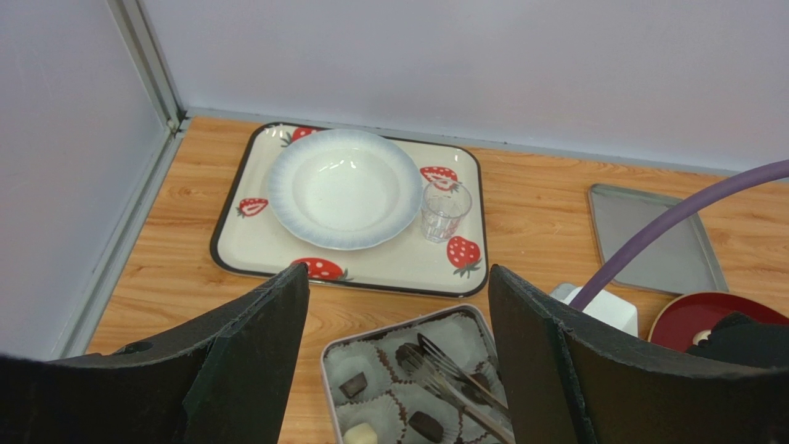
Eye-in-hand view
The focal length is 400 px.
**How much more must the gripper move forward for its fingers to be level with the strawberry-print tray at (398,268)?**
Close to 213 mm.

